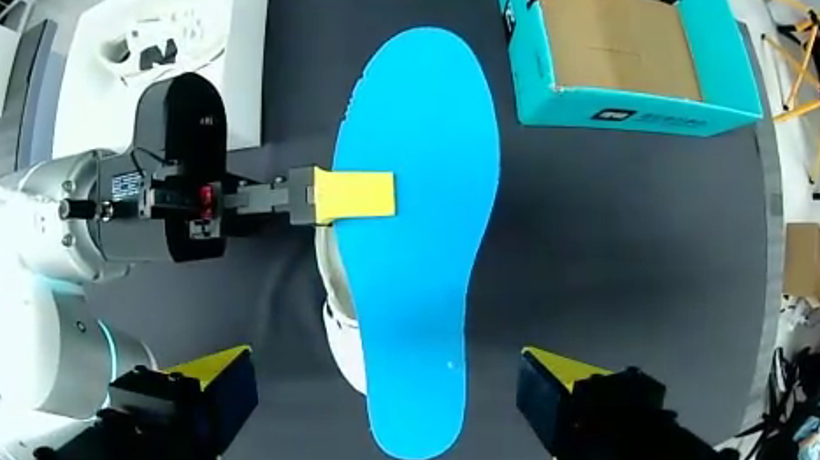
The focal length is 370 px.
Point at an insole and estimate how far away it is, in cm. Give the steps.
Location: (418, 122)
Edges: (339, 244), (478, 244)
Apparent size = 478 - 339 = 139 px
True size ~ 7.2 cm
Depth = focal length * true size / apparent size = 370 * 7.2 / 139 = 19.2 cm
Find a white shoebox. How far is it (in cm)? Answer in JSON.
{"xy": [204, 7], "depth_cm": 49.6}
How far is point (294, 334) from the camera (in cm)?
53.5
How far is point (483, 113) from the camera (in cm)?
18.7
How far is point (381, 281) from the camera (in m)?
0.189
